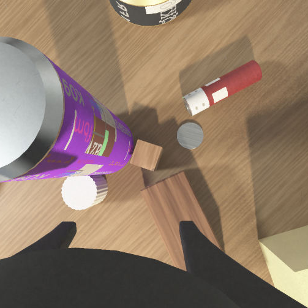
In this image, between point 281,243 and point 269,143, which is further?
point 269,143

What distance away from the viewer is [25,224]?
0.213 m

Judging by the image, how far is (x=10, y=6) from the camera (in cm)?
23.0

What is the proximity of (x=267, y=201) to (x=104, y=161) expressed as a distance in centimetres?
14.2

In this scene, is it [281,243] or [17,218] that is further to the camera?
[17,218]

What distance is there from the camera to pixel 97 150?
0.119 meters

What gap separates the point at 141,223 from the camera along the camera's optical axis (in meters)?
0.202

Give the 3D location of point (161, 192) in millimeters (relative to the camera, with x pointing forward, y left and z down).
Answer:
(174, -6, 30)

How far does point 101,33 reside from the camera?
0.714ft

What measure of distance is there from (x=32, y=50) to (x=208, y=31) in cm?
17.5

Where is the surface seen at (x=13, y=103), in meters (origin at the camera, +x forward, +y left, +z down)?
(0.076, 0.047, -0.017)

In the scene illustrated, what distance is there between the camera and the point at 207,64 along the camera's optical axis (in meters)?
0.205

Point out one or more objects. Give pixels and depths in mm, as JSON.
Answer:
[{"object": "can", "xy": [21, 117], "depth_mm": 75}, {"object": "battery", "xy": [223, 87], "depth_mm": 184}, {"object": "cap", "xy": [84, 191], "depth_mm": 180}, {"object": "block", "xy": [146, 155], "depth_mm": 184}, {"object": "coin", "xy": [189, 135], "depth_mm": 200}]

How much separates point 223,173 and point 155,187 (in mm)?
65

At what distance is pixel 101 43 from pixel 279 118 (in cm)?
17.7

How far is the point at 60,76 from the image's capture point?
0.081 m

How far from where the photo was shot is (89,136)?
0.339 feet
